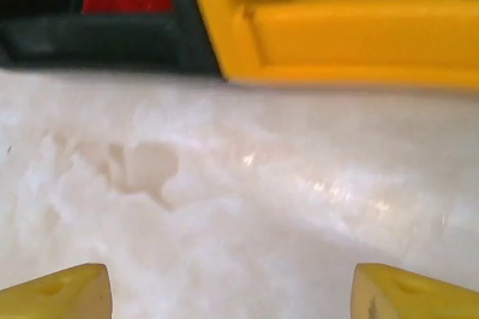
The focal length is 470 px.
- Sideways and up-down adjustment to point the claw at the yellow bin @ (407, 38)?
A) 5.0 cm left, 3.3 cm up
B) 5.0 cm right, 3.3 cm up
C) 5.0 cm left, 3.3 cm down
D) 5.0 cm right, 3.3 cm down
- B)
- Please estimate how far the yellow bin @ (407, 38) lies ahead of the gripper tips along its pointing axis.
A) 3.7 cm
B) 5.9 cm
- B)
